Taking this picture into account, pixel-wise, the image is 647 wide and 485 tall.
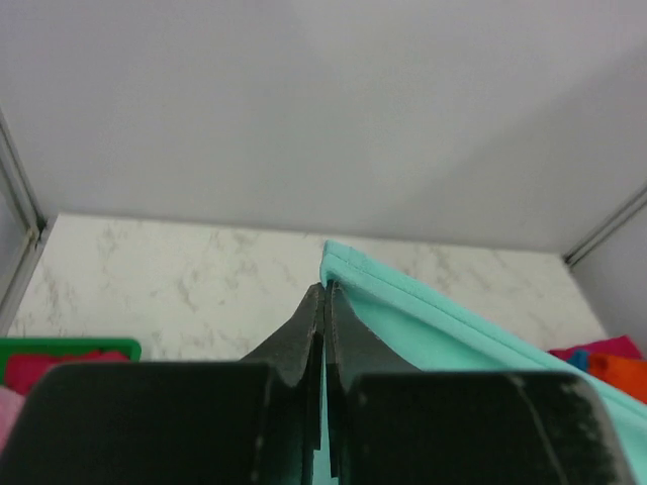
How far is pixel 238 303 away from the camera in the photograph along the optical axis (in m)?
0.67

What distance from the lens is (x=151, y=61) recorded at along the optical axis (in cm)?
51.6

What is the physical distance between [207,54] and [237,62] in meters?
0.04

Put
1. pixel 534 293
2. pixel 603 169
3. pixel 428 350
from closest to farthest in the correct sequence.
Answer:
1. pixel 428 350
2. pixel 603 169
3. pixel 534 293

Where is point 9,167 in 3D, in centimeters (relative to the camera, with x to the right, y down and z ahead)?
(-48.5, -11.7, 59.4)

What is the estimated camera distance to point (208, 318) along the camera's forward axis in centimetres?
63.8

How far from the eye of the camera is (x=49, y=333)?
1.838 feet

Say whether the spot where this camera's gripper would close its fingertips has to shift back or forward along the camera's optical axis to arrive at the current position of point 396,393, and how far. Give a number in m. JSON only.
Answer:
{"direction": "back", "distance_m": 0.117}

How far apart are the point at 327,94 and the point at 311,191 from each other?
0.643 ft

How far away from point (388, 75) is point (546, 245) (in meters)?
0.65

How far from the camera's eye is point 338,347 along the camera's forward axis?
87 mm

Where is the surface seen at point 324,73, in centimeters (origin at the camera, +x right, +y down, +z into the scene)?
(-0.7, -24.3, 56.1)

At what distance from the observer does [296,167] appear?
687mm

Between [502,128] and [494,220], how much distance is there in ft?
0.83

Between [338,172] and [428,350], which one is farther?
[338,172]

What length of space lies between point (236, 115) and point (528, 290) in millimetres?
712

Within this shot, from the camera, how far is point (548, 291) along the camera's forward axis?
35.08 inches

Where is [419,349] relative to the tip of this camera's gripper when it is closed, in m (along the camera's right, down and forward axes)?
(0.039, 0.025, 0.013)

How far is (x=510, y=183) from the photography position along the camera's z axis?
2.573 ft

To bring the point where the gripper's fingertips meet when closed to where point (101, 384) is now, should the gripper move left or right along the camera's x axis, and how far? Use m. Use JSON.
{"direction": "left", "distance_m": 0.017}

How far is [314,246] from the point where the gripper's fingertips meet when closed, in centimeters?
64.9

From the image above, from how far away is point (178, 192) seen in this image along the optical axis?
69.7 cm

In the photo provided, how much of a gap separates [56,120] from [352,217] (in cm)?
51.7

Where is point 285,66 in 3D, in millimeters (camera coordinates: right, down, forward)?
(-60, -247, 546)

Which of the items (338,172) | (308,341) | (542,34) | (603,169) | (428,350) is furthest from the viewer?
(603,169)

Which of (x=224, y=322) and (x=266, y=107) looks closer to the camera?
(x=266, y=107)
